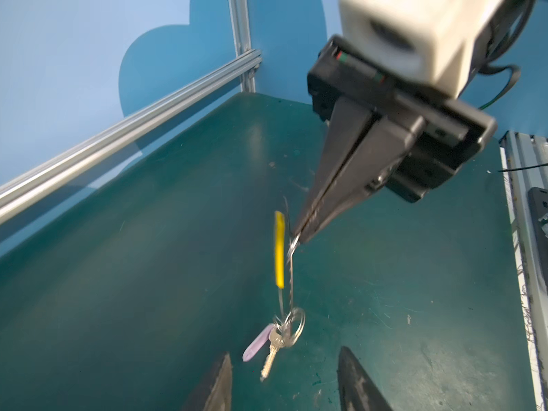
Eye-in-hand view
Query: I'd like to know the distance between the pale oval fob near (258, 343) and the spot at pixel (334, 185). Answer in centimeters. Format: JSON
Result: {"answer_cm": 21.2}
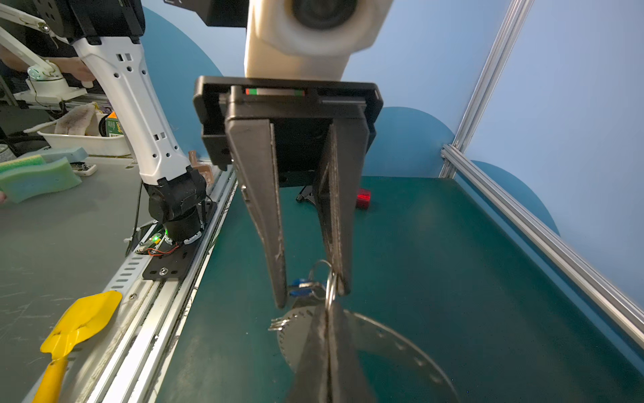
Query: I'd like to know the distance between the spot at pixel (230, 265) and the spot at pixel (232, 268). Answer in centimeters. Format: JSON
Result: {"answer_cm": 0.7}
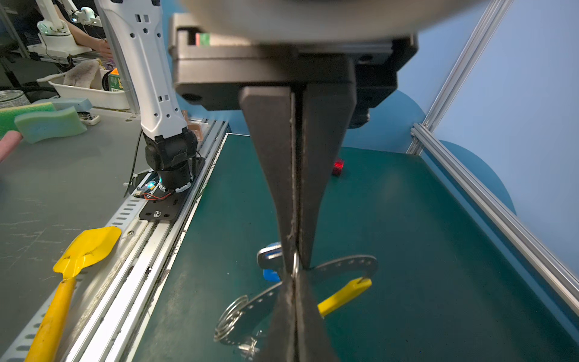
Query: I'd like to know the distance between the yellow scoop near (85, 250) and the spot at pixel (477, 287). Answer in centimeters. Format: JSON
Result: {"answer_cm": 72.5}
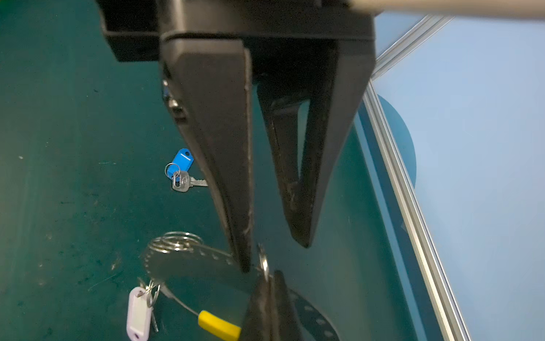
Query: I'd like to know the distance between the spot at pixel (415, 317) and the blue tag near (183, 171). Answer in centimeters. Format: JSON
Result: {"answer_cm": 49.6}
